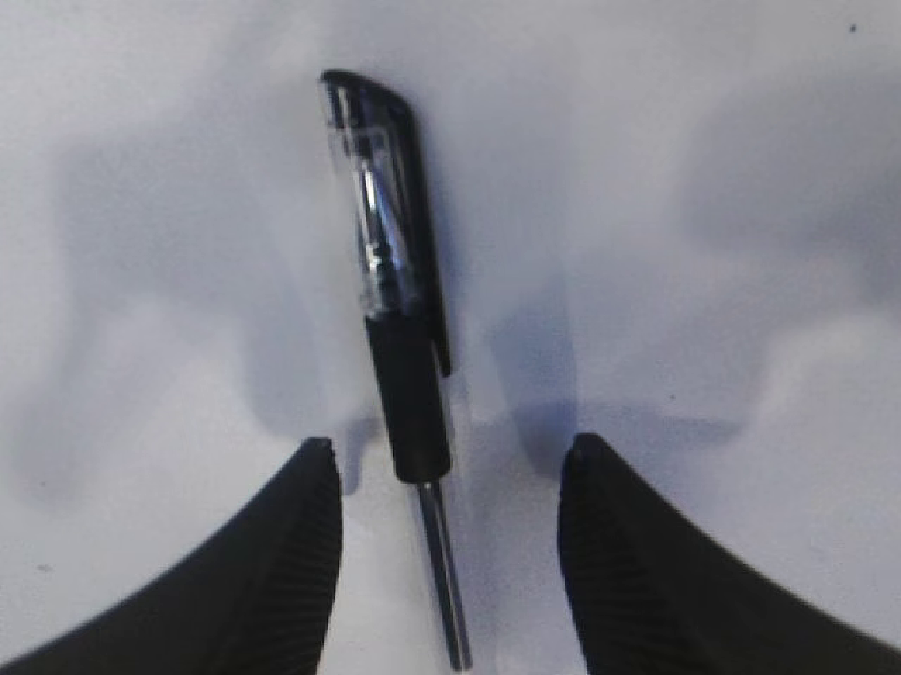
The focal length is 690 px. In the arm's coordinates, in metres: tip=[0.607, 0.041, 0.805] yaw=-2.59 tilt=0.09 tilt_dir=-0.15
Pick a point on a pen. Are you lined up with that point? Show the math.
Pen: at (401, 353)
Spot straight below the gripper: (446, 456)
Error right in the image ≈ -0.008 m
Error up in the image ≈ 0.019 m
Image right, in the arm's axes = (cos(yaw), sin(yaw)) = (cos(-2.59), sin(-2.59)) = (-0.852, -0.524)
Image up, in the arm's axes = (-sin(yaw), cos(yaw)) = (0.524, -0.852)
Move = error right * image right + error up * image up = -0.008 * (-0.852, -0.524) + 0.019 * (0.524, -0.852) = (0.017, -0.012) m
Target = tip + move = (0.607, 0.041) + (0.017, -0.012) = (0.624, 0.029) m
Distance to move = sqrt(0.017^2 + (-0.012)^2) = 0.021 m
Lined up (within 0.02 m)? 0.021 >= 0.02, so no
